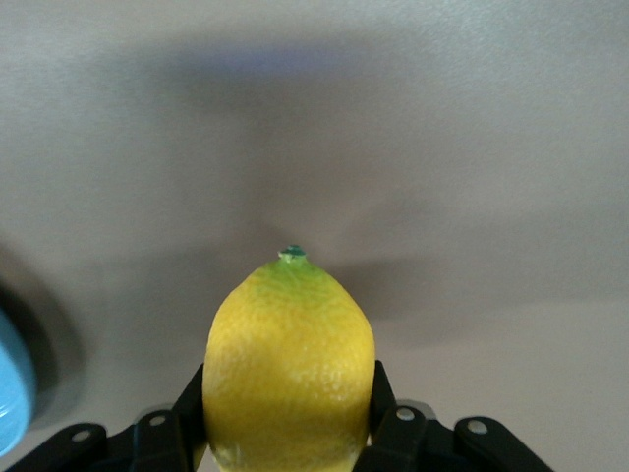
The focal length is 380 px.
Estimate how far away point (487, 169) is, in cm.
16.7
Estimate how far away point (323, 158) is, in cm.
17.2
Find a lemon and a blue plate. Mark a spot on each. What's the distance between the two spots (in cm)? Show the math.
Lemon: pixel (291, 351), depth: about 12.0 cm
Blue plate: pixel (18, 385), depth: about 23.1 cm
Offset in the image plane: about 18.4 cm
Depth offset = 23.1 - 12.0 = 11.1 cm
Distance = sqrt(offset in the image plane^2 + depth offset^2) = sqrt(18.4^2 + 11.1^2) = 21.5 cm
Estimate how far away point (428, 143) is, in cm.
16.4
